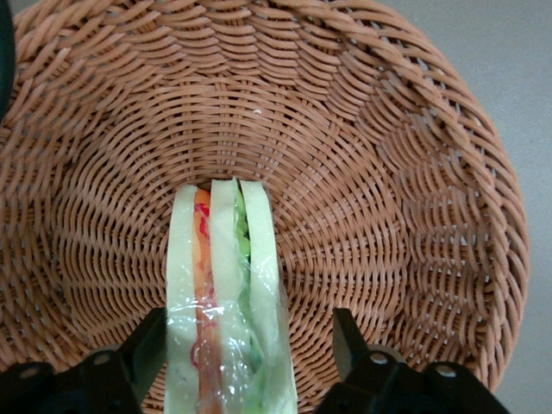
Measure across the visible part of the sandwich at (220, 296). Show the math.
Real size ≈ 5.1 cm
Edge pixels: (166, 296), (285, 296)
Size in the image = 285 - 166 = 119 px
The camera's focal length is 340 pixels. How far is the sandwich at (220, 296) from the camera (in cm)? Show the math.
Distance = focal length · real size / size in the image = 340 · 5.1 / 119 = 14.6 cm
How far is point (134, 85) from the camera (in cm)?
17.8
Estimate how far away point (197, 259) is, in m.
0.149
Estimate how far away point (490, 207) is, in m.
0.141
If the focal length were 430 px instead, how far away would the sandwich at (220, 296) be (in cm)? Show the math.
Distance = focal length · real size / size in the image = 430 · 5.1 / 119 = 18.4 cm
